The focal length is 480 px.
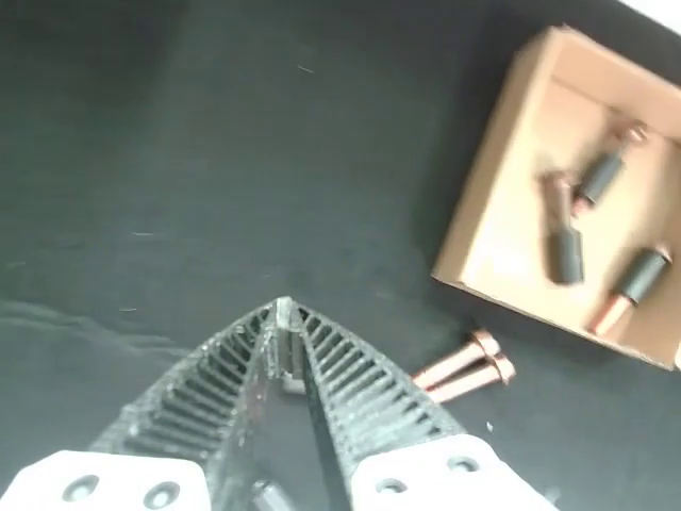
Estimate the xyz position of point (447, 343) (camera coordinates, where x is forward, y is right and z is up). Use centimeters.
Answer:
(28.1, 6.7, -5.6)

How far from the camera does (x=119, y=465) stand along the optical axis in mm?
72

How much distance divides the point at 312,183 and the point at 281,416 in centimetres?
12.9

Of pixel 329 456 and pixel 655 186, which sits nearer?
pixel 329 456

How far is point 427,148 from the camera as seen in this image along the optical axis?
276 mm

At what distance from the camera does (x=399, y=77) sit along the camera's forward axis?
274mm

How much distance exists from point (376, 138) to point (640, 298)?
180 mm

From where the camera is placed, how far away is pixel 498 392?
284 mm

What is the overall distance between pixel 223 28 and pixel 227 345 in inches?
8.05

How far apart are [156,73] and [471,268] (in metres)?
0.193

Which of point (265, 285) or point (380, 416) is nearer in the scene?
point (380, 416)

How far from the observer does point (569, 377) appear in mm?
290

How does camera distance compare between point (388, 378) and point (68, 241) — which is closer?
point (388, 378)

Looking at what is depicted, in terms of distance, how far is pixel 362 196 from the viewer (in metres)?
0.270

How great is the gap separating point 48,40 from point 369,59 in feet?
0.540

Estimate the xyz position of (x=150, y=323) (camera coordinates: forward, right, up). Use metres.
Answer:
(0.249, -0.092, -0.040)

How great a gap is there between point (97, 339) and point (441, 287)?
186mm

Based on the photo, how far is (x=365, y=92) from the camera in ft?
0.888

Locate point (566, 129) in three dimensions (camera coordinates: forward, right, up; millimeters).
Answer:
(279, 135, 67)

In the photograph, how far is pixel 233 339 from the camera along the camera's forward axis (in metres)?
0.112

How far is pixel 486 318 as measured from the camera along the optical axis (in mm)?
285
